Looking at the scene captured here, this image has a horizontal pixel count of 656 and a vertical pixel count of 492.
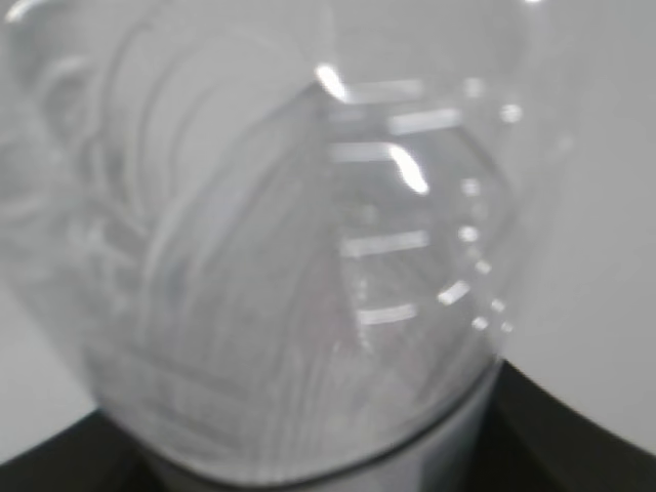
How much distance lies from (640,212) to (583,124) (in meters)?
0.064

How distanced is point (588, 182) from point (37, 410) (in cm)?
36.1

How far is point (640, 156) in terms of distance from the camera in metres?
0.293

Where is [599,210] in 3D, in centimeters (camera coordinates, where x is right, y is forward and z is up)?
(14.9, 28.1, 0.9)

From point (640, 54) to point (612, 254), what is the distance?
0.145 m

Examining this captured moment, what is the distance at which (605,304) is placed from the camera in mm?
258

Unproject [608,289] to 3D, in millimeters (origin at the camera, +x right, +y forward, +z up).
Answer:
(143, 261, -32)

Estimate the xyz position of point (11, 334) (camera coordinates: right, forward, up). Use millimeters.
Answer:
(-187, 297, -63)

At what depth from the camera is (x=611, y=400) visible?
239 mm

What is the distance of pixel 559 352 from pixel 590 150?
0.405 ft

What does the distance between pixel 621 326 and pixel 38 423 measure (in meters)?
0.344

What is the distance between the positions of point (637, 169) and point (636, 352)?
4.19 inches

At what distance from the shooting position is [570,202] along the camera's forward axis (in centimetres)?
28.6

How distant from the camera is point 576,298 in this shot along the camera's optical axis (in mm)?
262

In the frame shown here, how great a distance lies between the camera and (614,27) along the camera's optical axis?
1.102 feet

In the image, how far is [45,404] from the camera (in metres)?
0.326

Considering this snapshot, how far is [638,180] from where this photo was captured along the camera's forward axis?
28.6 cm

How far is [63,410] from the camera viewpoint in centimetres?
34.1
